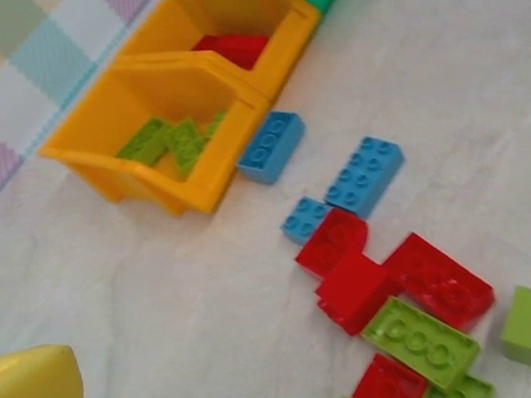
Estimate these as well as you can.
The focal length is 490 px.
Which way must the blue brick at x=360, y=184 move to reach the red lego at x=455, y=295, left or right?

right

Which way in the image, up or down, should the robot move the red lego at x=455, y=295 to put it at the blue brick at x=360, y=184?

up

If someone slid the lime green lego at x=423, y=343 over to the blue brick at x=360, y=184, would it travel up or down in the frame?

up

